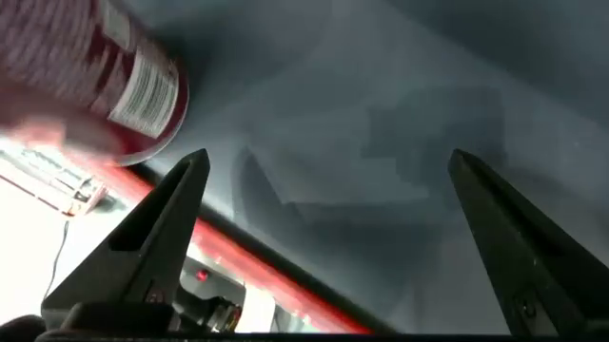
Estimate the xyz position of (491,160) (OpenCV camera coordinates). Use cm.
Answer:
(9.3, -0.8, 15.6)

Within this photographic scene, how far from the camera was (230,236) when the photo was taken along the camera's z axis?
0.15 metres

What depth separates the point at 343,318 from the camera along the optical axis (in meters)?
0.15

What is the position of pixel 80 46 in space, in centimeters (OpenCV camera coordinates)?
(-6.9, -4.0, 9.5)

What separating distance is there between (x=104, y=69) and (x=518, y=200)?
14.0cm

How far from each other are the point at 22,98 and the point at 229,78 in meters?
0.09

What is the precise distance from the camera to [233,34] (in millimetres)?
165

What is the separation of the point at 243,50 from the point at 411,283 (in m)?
0.14

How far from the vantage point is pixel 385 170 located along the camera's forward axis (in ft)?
0.51

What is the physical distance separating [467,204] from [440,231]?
0.133 ft

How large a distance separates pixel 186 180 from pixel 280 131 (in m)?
0.06

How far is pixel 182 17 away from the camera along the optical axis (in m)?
0.17

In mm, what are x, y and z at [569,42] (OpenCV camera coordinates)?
(138, -70, 163)

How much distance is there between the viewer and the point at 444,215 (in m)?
0.15

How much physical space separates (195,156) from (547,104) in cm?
17.3

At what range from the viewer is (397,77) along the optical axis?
0.531 feet

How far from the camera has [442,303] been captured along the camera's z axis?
148 millimetres

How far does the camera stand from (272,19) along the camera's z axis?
0.17 metres
